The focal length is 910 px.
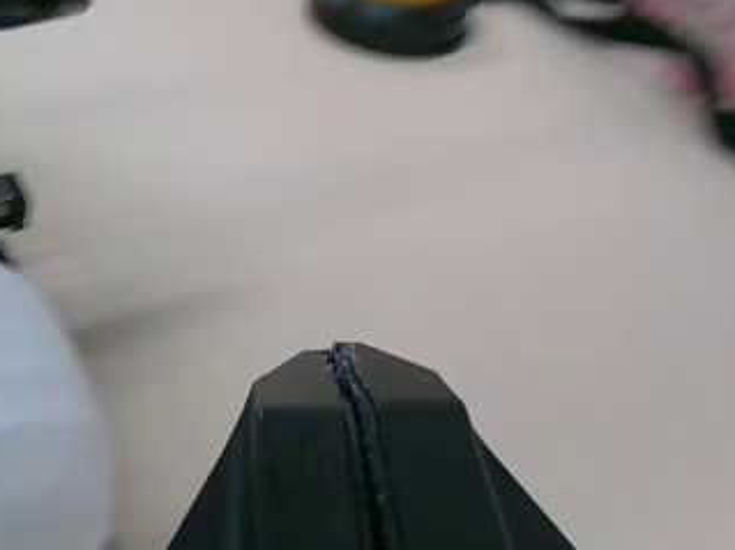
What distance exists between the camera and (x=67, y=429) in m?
0.147

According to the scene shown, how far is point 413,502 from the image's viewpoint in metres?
0.066

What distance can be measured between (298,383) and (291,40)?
0.414m

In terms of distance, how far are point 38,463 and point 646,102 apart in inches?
16.65

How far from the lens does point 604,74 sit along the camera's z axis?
509mm

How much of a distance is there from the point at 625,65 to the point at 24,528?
0.455m

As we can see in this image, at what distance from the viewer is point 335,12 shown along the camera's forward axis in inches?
17.91

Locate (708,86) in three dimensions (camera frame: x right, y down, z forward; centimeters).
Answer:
(16.9, -9.4, 48.0)

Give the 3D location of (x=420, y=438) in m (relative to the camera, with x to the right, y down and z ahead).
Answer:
(0.004, 0.013, 0.072)

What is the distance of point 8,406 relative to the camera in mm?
141

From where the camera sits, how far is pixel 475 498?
6.8 centimetres

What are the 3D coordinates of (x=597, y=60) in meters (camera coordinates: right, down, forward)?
(0.125, -0.117, 0.520)

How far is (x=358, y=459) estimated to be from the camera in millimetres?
70

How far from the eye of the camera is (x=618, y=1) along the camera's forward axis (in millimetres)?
532

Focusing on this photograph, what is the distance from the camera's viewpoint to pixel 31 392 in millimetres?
146
